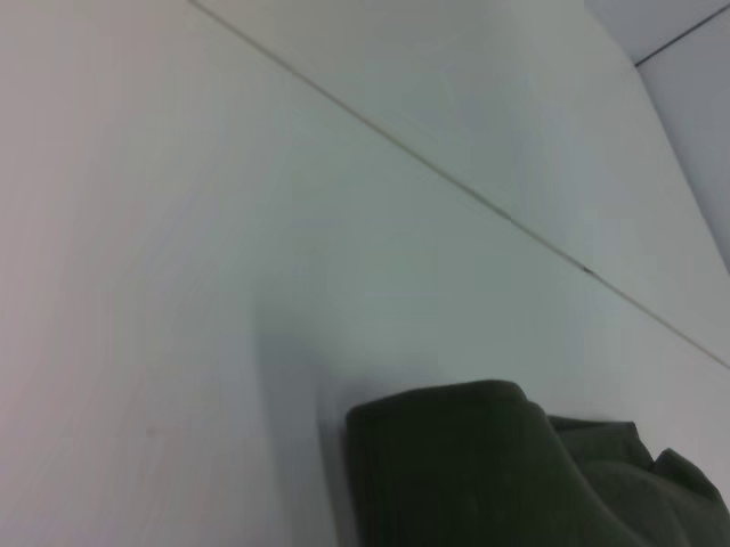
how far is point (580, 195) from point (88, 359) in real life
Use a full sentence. Point (88, 359) and point (580, 195) sit about 17.6 inches from each other.
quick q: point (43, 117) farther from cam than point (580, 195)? Nope.
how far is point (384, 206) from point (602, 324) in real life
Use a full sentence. Point (602, 324) and point (384, 206) sit about 8.3 inches from each other.
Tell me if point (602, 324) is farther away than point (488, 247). Yep.
